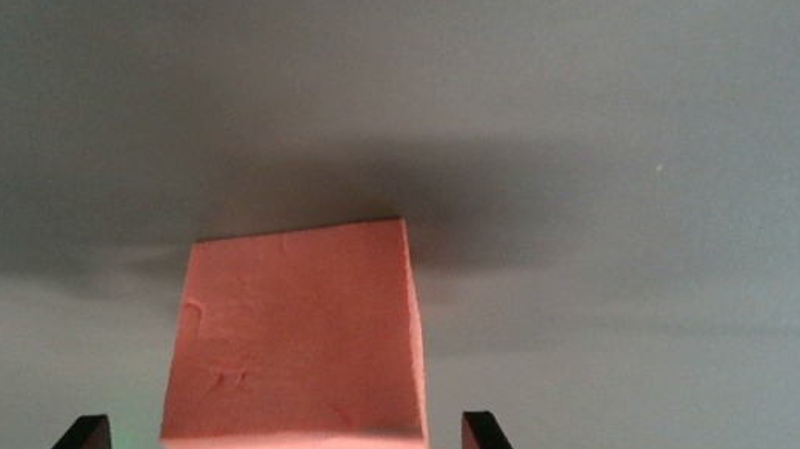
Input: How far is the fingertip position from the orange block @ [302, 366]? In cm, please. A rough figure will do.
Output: It's 4 cm.
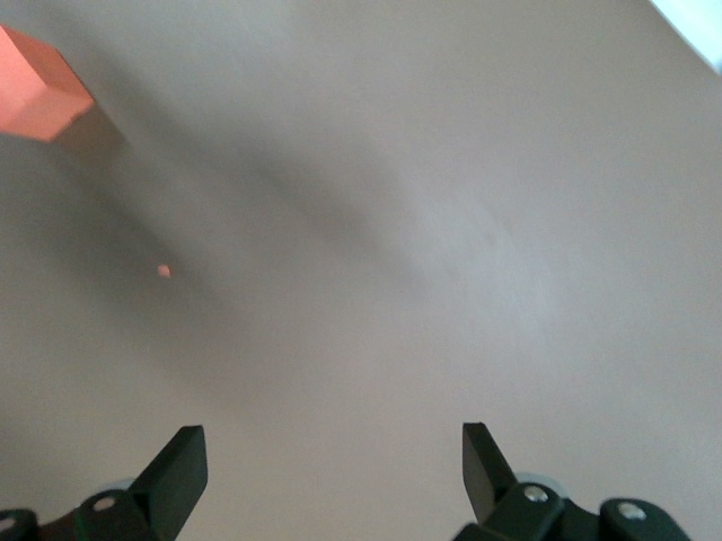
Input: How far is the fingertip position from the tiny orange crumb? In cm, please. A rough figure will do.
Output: It's 33 cm.
